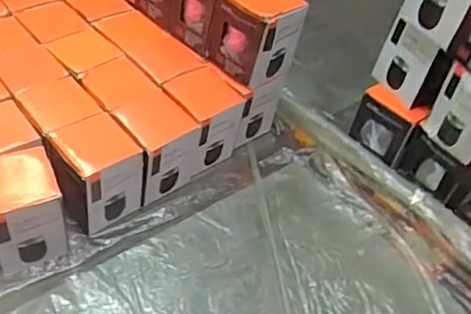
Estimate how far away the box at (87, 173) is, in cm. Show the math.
Edges: (80, 120), (118, 219)
True size ≈ 14.6 cm
Size in pixels = √((118 − 80)² + (219 − 120)²) = 106 px
Focal length ≈ 560 px
Distance = focal length × true size ÷ size in pixels = 560 × 14.6 ÷ 106 = 77.1 cm
